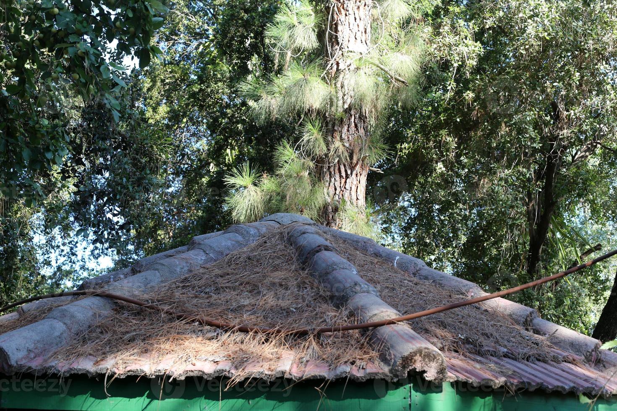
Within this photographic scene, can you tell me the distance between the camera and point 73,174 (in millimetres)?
7816

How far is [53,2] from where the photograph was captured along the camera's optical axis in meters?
3.60

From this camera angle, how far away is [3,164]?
4730 mm

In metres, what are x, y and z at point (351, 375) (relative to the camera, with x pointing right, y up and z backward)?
(0.18, -0.73, -2.35)

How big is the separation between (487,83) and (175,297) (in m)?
8.66

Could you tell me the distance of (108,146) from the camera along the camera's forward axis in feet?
25.1

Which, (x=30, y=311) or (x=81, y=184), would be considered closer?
(x=30, y=311)

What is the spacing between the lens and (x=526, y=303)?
1050 centimetres

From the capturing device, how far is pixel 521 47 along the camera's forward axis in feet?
31.8

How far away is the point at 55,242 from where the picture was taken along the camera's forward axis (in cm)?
1341

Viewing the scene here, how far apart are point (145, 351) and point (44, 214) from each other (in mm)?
10144

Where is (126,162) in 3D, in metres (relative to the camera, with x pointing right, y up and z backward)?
(-2.57, 0.61, -7.74)

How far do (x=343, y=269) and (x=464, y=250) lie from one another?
896cm

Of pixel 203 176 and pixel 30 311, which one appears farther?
pixel 203 176

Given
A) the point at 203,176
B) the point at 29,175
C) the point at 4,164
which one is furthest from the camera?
the point at 203,176

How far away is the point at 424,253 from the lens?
12.4m

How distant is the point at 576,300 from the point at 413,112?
5171 mm

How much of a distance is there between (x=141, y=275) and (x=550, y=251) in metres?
10.2

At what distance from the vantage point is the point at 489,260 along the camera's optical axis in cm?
1169

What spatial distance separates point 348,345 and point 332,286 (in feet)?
2.56

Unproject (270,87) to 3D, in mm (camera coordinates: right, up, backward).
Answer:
(-601, 1854, -8586)

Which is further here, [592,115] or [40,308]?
[592,115]

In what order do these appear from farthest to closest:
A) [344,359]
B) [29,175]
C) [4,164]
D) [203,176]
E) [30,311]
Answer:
[203,176] → [29,175] → [4,164] → [30,311] → [344,359]
